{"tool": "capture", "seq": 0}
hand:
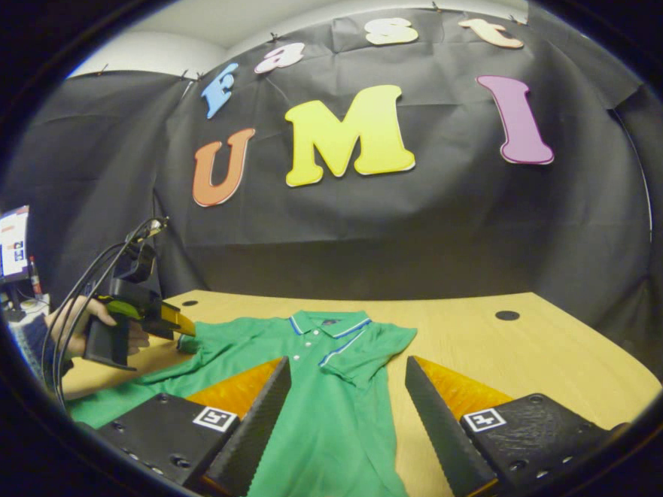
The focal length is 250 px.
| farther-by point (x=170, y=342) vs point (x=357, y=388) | 14 cm |
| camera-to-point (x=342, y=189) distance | 59 cm |
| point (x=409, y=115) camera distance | 51 cm |
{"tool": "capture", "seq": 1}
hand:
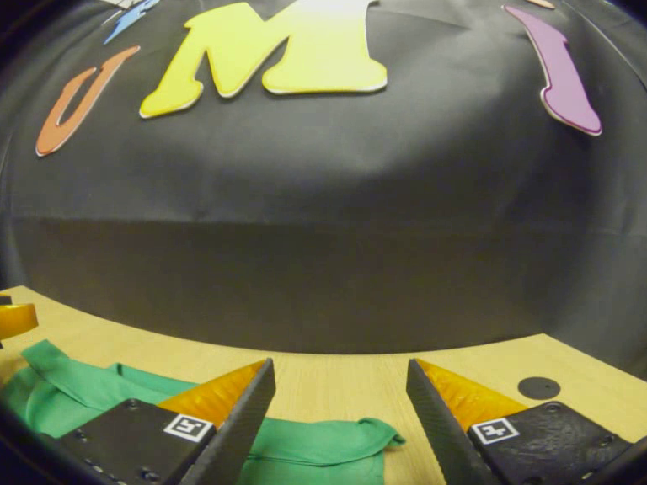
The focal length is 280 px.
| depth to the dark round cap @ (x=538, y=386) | 19 cm |
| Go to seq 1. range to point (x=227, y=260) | 29 cm |
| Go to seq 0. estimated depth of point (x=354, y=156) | 58 cm |
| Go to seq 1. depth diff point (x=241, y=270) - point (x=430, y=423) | 20 cm |
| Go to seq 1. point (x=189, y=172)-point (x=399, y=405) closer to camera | point (x=399, y=405) |
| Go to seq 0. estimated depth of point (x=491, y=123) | 41 cm |
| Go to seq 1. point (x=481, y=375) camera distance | 24 cm |
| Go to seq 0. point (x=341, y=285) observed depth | 64 cm |
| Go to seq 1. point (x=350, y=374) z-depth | 28 cm |
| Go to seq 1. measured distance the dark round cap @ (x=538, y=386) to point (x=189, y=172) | 49 cm |
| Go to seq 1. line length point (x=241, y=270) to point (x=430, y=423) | 25 cm |
